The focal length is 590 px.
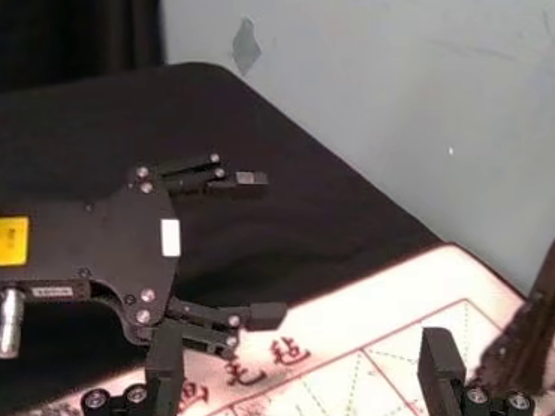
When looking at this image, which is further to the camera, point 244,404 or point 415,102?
point 415,102

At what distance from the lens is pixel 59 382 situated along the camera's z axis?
37.8 centimetres

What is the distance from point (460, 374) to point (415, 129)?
0.389 meters

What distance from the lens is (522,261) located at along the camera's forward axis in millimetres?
460

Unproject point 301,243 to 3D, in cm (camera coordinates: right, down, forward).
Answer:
(2.0, 2.9, 49.9)

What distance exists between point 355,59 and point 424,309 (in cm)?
24.5

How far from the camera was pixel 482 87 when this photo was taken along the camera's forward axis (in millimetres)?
441

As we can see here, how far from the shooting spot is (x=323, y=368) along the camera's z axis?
1.309ft

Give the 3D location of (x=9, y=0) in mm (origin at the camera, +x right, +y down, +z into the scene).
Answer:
(-377, -291, 801)

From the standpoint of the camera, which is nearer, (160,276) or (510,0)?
(160,276)

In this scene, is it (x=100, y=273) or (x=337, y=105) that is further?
(x=337, y=105)

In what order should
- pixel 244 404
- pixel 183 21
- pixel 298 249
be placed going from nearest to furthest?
1. pixel 244 404
2. pixel 298 249
3. pixel 183 21

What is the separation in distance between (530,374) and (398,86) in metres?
0.271

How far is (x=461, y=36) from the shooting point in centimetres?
44.3

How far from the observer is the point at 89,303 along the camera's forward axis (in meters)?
0.431

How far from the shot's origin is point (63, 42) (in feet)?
2.883

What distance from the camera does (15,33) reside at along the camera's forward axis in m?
0.830

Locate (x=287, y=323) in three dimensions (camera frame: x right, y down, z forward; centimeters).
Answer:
(0.7, 8.2, 42.8)

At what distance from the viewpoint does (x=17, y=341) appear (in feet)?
0.869

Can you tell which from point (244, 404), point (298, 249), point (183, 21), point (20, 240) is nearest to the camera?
point (20, 240)

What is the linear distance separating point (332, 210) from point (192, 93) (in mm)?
270

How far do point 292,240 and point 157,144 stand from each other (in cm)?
20.1

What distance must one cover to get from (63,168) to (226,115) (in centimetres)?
19.1
